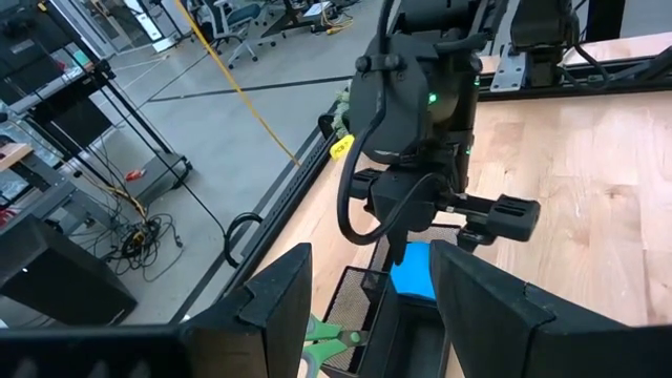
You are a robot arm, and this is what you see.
Which is farther away in this picture, the spot at pixel (188, 183) or the spot at pixel (517, 72)? -> The spot at pixel (188, 183)
The spot at pixel (339, 331) is further than the spot at pixel (289, 255) by how much in millimetres? -> About 239mm
camera to the spot at pixel (258, 102) distance pls
[millimetres] -> About 3388mm
When you look at this photo, can you tell me which of the two, the spot at pixel (492, 187) or the spot at pixel (137, 314), is positioned farther away from the camera that took it? -> The spot at pixel (137, 314)
Not the pixel distance, the real one: how far is the spot at pixel (517, 72) from the spot at pixel (339, 331) in millimetres? -> About 582mm
